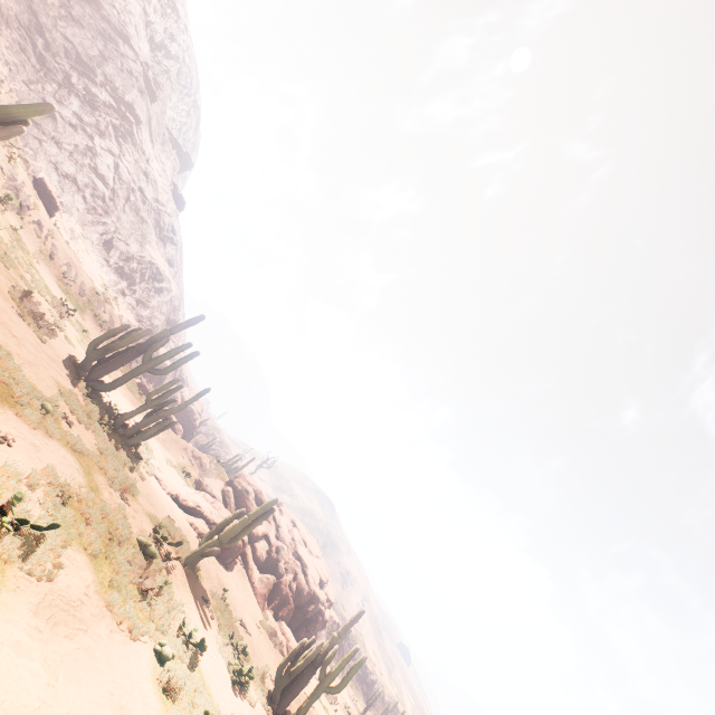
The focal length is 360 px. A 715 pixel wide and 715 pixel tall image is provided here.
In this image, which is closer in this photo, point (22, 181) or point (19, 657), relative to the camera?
point (19, 657)

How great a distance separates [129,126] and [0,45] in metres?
14.7

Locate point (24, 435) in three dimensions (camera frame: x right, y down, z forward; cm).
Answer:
(-662, 154, 710)

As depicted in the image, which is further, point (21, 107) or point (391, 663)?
point (391, 663)

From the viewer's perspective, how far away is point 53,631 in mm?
4688

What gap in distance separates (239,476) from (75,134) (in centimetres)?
3741

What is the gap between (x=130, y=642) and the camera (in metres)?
6.17

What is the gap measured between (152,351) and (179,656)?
12.2 m

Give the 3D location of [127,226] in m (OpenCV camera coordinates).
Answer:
(-26.97, -15.42, 42.00)

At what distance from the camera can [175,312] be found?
51594 millimetres

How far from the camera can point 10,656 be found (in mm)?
3854

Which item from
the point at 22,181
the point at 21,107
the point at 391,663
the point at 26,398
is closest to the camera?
the point at 26,398

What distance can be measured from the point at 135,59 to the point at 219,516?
61.3m

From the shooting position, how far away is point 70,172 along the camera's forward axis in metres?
34.4

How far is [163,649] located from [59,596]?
266 centimetres

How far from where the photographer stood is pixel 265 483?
76750 mm

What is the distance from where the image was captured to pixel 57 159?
3297 cm

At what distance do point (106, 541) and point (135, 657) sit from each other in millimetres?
2549

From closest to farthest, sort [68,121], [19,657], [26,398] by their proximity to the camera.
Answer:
[19,657]
[26,398]
[68,121]

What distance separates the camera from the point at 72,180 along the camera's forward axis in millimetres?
34500

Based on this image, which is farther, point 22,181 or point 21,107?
point 22,181

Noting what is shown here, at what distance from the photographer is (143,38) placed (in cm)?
5616

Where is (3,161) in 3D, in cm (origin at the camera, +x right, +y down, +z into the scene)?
(-1916, -1063, 1938)
